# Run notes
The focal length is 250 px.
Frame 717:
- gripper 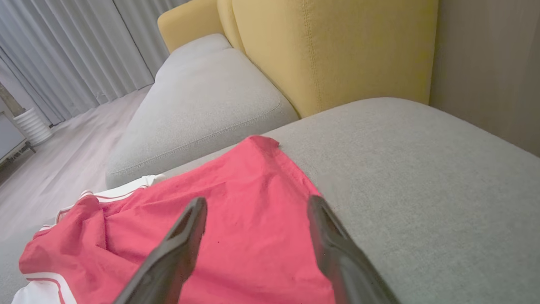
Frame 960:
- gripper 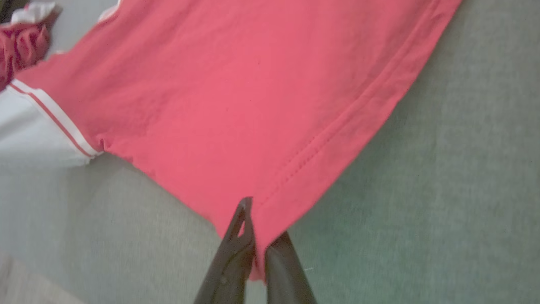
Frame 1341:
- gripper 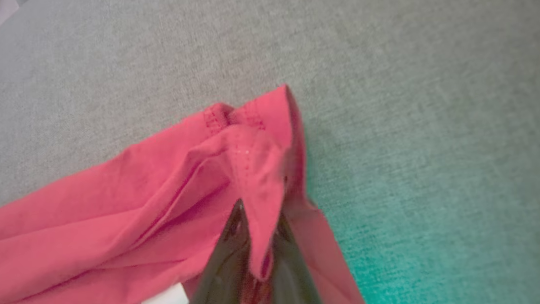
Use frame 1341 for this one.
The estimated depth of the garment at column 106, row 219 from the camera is 109 mm.
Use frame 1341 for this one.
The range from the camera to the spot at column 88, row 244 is 102 mm.
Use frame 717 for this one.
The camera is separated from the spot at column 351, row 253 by 76 mm.
